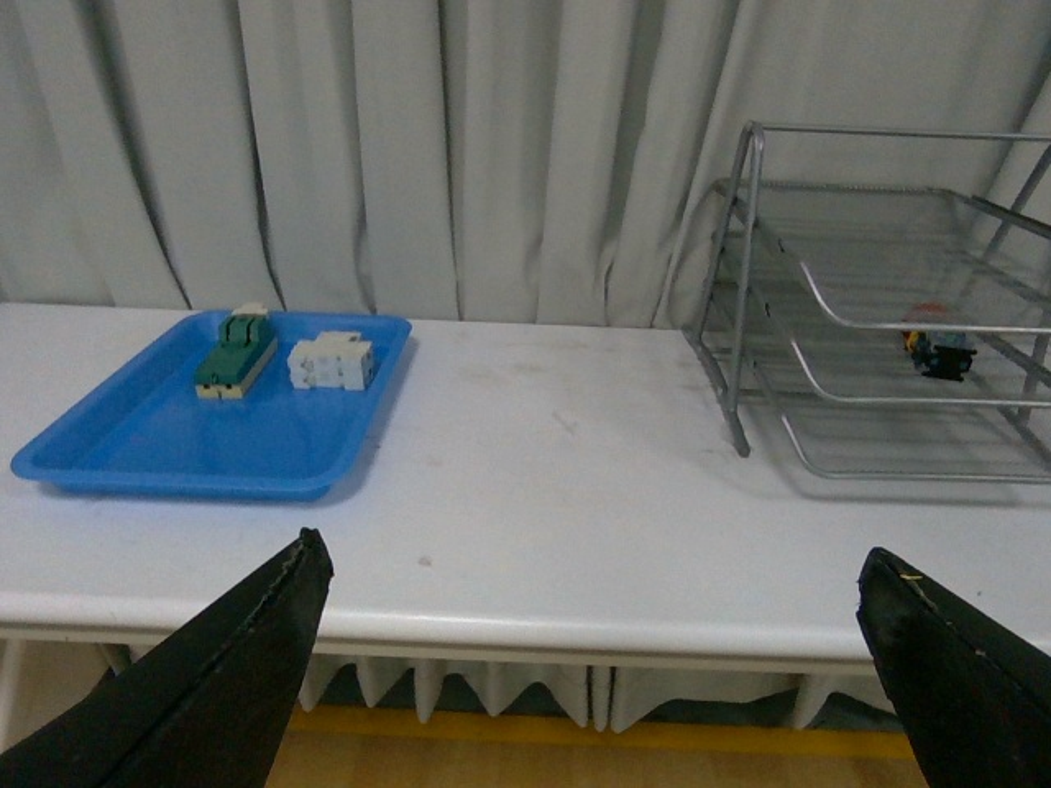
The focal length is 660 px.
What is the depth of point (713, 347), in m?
0.75
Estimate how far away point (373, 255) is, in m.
0.76
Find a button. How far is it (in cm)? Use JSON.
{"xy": [940, 348], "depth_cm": 67.1}
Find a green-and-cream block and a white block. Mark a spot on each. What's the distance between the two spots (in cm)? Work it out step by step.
Green-and-cream block: pixel (235, 355), depth ≈ 64.8 cm
White block: pixel (332, 363), depth ≈ 64.4 cm
Difference across the image ≈ 9.8 cm
Depth difference = 64.8 - 64.4 = 0.4 cm
Straight-line distance = sqrt(difference across the image^2 + depth difference^2) = sqrt(9.8^2 + 0.4^2) = 9.8 cm
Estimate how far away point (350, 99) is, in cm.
66.3
